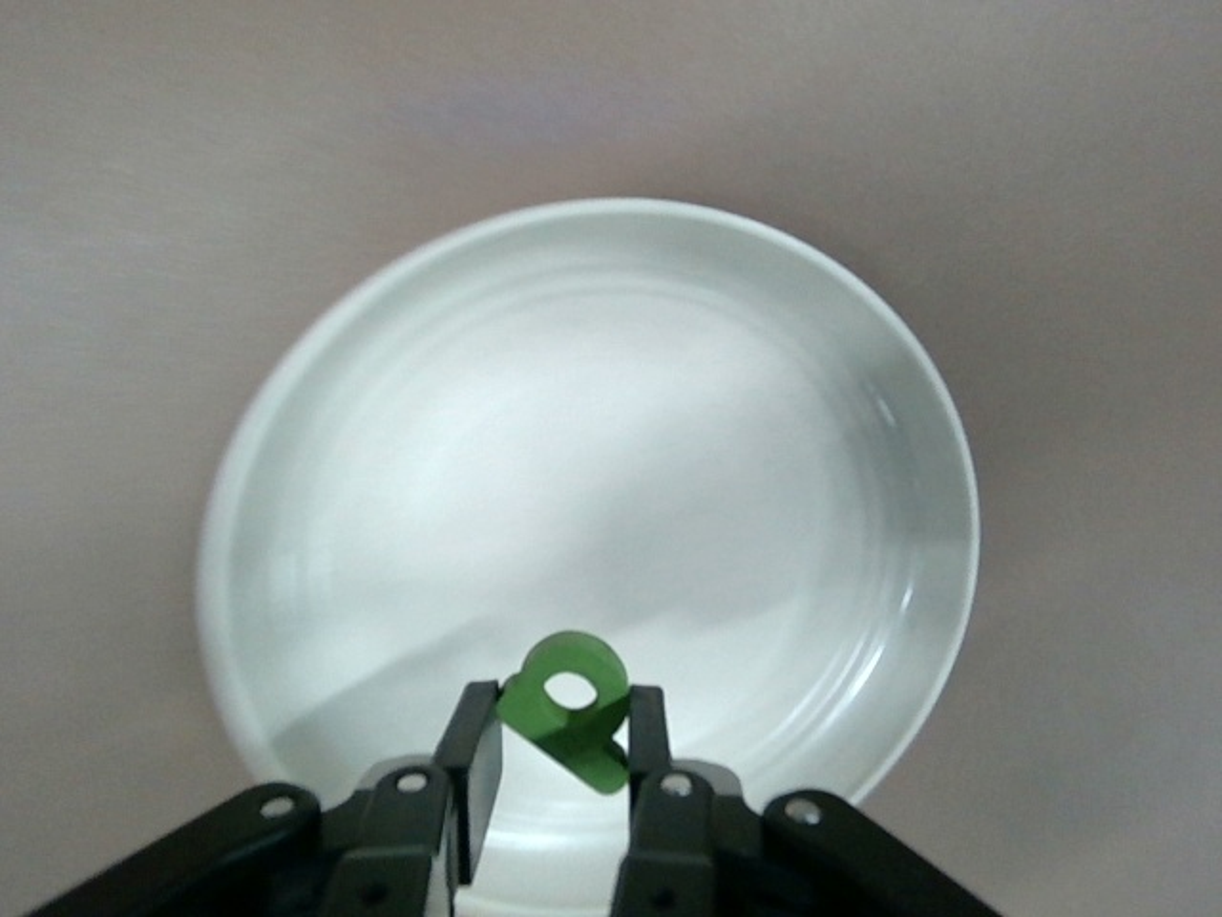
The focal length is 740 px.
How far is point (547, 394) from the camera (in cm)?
19.1
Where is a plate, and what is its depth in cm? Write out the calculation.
Position in the image: (638, 425)
Edge pixels: (211, 500), (975, 503)
Span in pixels = sqrt((975 - 211)**2 + (503 - 500)**2) = 764 px
Actual span ~ 18.9 cm
Depth = focal length * actual span / span in pixels = 740 * 18.9 / 764 = 18.3 cm
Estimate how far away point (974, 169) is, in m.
0.199
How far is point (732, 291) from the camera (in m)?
0.184
